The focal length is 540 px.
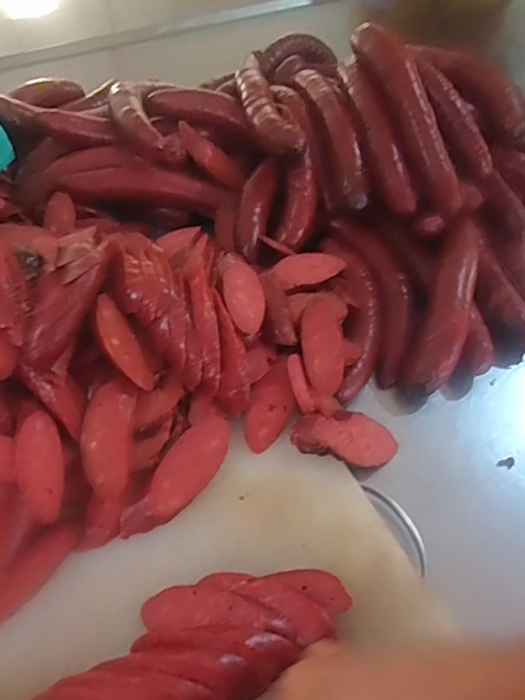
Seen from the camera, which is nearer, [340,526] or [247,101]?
[340,526]

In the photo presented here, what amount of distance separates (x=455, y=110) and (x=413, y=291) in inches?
8.42

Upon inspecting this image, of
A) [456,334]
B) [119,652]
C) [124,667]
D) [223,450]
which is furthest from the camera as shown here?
[456,334]

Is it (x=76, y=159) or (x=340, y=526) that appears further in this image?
(x=76, y=159)

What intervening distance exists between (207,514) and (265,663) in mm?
118

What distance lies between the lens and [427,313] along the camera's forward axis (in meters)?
0.535

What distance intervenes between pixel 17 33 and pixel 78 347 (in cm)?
197.1

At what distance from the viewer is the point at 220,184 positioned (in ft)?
2.138

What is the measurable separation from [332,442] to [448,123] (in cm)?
39.3

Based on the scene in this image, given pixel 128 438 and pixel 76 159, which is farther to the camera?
pixel 76 159

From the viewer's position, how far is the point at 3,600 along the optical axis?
38.7cm

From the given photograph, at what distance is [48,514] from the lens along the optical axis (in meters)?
0.388

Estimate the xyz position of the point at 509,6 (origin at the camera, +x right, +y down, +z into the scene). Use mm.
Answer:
(564, -783, 1241)

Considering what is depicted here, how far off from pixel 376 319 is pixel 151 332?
0.758ft

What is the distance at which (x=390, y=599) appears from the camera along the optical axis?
387mm

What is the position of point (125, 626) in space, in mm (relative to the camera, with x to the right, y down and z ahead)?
(-97, 195, 384)

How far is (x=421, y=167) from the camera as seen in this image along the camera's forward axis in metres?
0.591

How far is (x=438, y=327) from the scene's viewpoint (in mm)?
514

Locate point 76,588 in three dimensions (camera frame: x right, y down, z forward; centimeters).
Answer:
(-13.5, 17.4, 39.7)

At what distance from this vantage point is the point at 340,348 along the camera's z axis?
1.574 feet

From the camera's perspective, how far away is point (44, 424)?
16.22 inches

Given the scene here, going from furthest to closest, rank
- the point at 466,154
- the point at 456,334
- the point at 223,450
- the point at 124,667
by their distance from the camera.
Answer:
the point at 466,154
the point at 456,334
the point at 223,450
the point at 124,667

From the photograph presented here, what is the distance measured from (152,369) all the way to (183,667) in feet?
0.716
